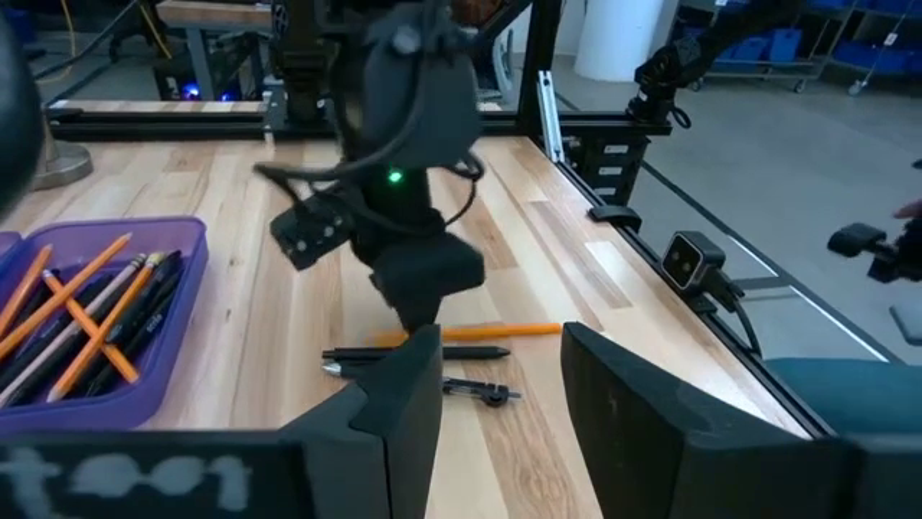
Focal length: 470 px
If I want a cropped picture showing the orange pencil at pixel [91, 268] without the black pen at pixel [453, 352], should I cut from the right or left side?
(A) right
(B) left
(A) right
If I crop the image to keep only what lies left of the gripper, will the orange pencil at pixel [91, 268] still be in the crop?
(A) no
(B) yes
(B) yes
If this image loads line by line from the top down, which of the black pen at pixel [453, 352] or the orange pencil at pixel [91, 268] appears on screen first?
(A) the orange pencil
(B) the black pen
(A) the orange pencil
